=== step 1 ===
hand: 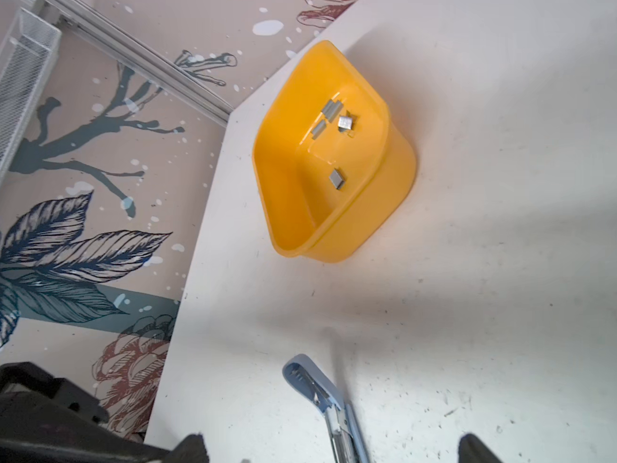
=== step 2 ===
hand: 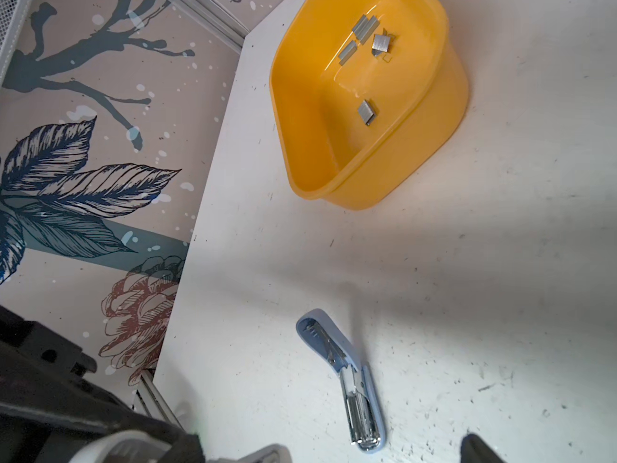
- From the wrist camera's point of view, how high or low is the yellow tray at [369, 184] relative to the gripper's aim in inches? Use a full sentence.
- The gripper's vertical error to the yellow tray at [369, 184], expressed in its own frame, is 1.0 inches up.
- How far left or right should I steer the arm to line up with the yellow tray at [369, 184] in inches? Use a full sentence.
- The side offset from the fingertips to the yellow tray at [369, 184] works out to 1.4 inches right.
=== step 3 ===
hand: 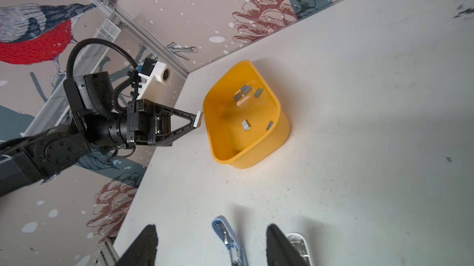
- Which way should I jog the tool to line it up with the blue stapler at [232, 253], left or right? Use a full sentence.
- The side of the gripper that the blue stapler at [232, 253] is on is the right.
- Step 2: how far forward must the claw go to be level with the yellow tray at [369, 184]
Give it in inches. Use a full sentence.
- In the gripper's forward direction, the gap from the tips to the yellow tray at [369, 184] measures 7.8 inches.
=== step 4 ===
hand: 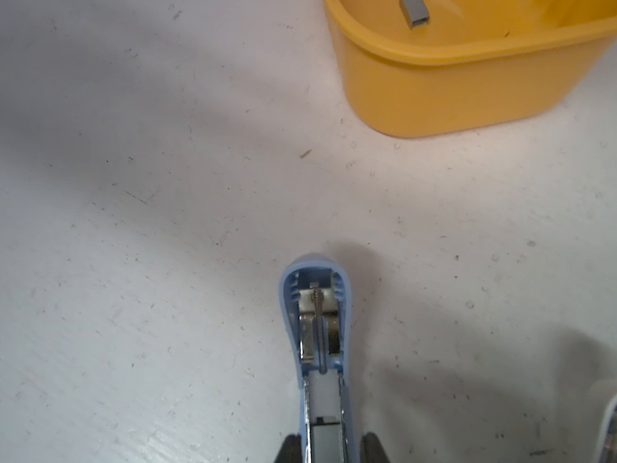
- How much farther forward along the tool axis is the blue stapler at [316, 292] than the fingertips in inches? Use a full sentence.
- To be level with the blue stapler at [316, 292], the gripper must still advance 1.7 inches.
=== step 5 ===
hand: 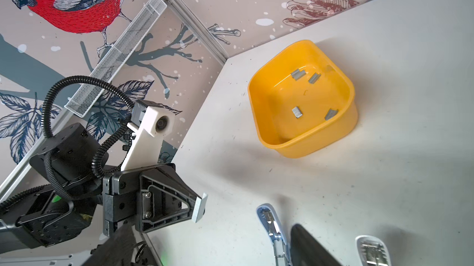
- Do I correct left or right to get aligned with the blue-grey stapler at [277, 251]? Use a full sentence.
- The lateral correction needed for the blue-grey stapler at [277, 251] is to the right.
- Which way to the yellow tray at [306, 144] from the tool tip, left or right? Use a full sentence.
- The yellow tray at [306, 144] lies to the gripper's right.
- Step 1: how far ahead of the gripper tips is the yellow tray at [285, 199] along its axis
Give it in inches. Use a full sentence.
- The fingertips would draw level with the yellow tray at [285, 199] after a forward move of 13.0 inches.
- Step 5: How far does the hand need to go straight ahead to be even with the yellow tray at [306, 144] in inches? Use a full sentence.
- The along-axis distance from the fingertips to the yellow tray at [306, 144] works out to 7.8 inches.
